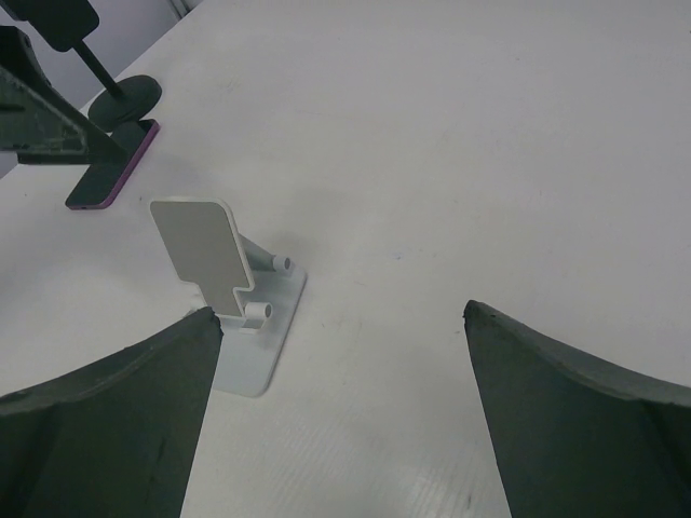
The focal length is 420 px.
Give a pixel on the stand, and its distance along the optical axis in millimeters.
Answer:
(203,254), 270 millimeters

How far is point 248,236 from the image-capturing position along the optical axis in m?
0.393

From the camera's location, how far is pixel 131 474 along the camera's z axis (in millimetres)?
88

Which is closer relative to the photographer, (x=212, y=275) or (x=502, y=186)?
(x=212, y=275)

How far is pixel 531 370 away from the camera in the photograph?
9.7cm

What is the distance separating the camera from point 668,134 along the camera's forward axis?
0.331 meters

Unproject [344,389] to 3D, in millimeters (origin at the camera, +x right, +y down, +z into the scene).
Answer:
(-1, 85, 287)

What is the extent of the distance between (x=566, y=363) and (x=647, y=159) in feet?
1.038

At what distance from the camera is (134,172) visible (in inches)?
20.10

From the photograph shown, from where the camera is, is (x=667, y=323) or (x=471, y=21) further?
(x=471, y=21)

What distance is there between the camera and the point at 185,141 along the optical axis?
51.5cm

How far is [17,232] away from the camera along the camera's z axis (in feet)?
1.665

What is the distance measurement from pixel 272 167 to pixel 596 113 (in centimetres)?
30.7

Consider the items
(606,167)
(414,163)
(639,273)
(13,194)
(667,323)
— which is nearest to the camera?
(667,323)

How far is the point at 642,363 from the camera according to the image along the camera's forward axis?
246 millimetres

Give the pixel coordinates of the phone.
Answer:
(113, 167)

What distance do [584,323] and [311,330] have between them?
0.612ft

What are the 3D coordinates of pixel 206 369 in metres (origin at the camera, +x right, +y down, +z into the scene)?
(-0.045, 0.034, 0.135)

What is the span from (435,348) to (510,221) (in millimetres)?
119
